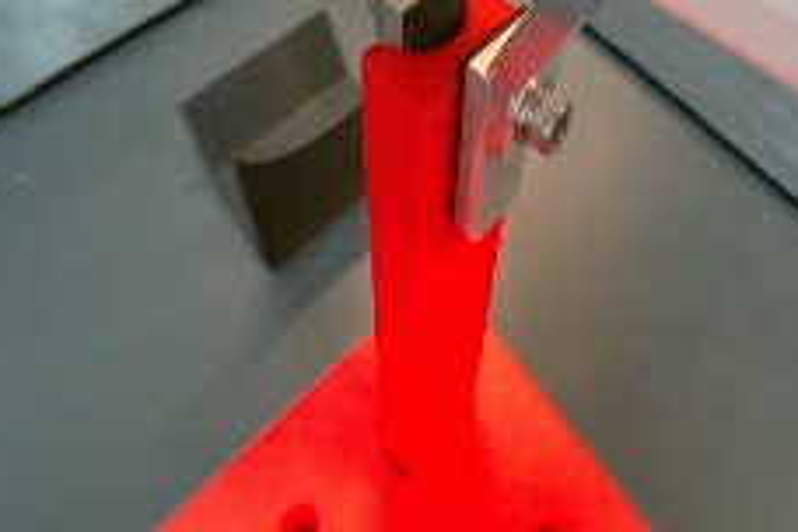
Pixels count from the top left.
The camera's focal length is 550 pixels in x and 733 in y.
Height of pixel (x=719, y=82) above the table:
22mm.
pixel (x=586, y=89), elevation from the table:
0mm.
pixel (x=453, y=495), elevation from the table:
49mm.
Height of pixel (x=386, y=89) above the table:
198mm.
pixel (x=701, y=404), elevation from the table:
0mm.
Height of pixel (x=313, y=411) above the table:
49mm.
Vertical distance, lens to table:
280mm.
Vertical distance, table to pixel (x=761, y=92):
29mm.
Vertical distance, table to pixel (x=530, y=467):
49mm.
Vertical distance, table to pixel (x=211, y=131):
19mm.
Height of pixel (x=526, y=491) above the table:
49mm.
